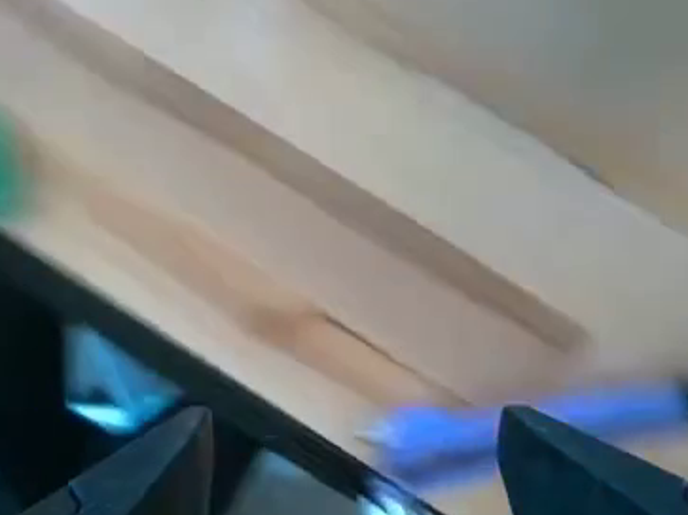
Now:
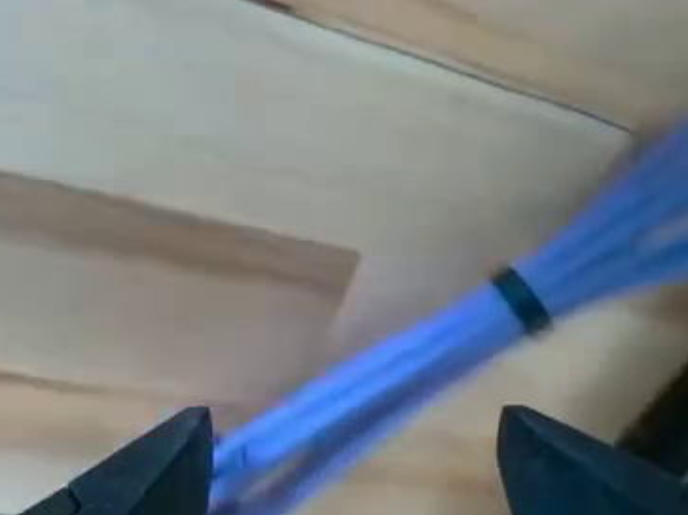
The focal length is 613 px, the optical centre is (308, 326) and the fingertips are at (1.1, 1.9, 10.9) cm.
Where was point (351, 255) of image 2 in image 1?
[584, 334]
